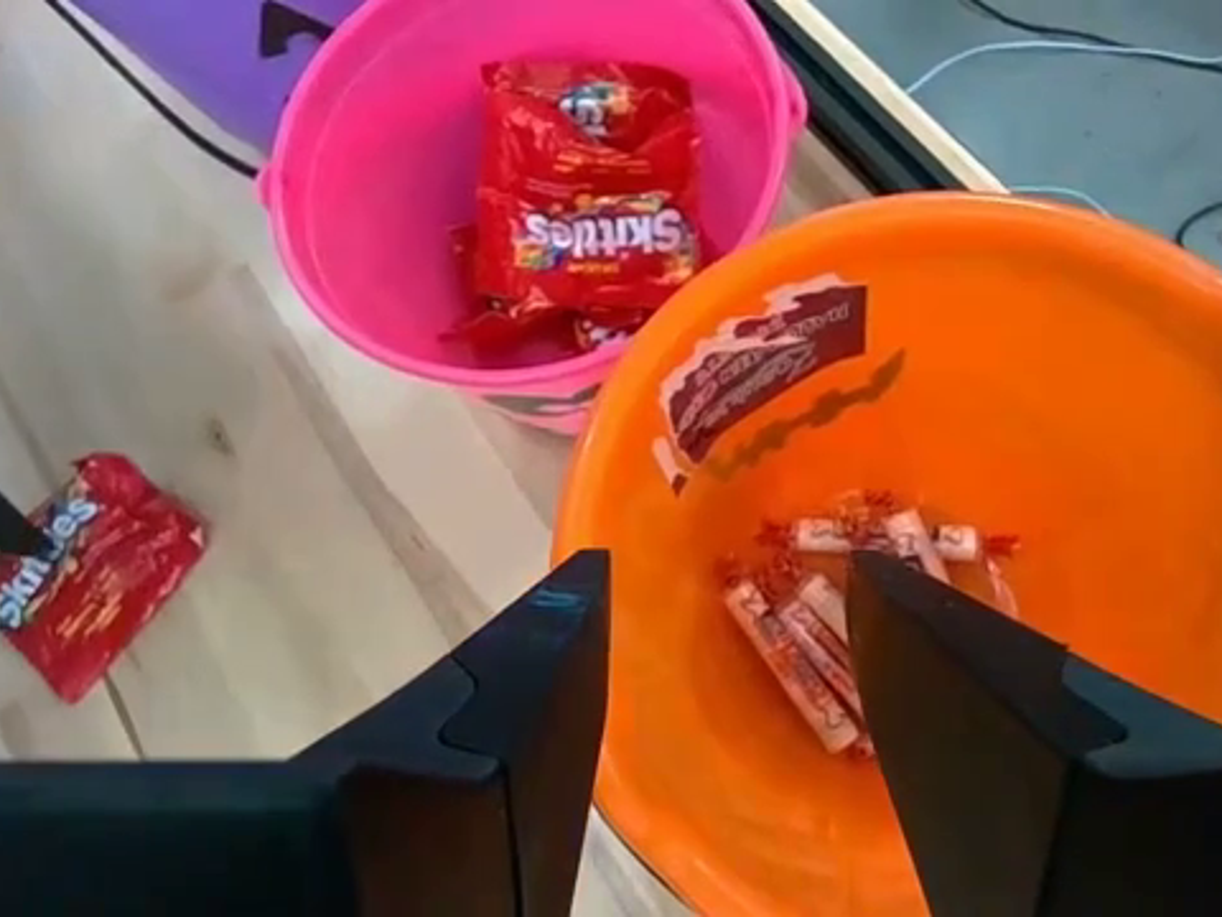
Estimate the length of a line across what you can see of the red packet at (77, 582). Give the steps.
True span ≈ 7.9 cm
Opposite edges: (20, 650), (157, 489)
Span in the image = √((157 - 20)² + (650 - 489)²) = 211 px
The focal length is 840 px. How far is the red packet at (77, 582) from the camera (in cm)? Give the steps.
Distance = focal length × true span / span in the image = 840 × 7.9 / 211 = 31.5 cm
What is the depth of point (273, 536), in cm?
32.7
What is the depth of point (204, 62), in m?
0.286
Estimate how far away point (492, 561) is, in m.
0.314
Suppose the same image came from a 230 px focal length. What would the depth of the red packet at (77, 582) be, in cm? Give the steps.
Distance = focal length × true span / span in the image = 230 × 7.9 / 211 = 8.6 cm
